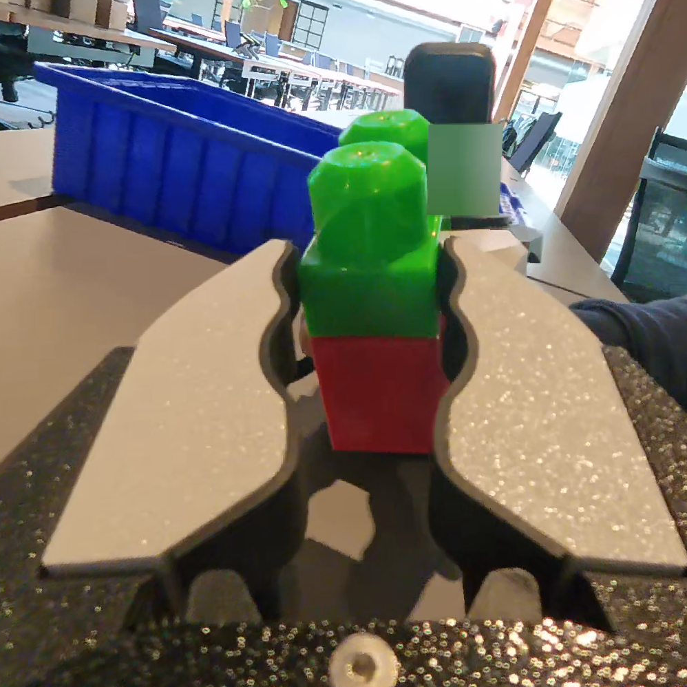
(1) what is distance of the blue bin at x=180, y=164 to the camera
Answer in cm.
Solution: 44.7
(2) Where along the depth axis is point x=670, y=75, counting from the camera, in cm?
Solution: 148.1
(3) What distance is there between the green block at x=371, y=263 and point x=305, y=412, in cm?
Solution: 19.1
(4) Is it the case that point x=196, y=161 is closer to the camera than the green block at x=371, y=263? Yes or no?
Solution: No.
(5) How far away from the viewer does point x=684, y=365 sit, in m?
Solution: 0.357
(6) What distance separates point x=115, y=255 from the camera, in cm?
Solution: 40.6
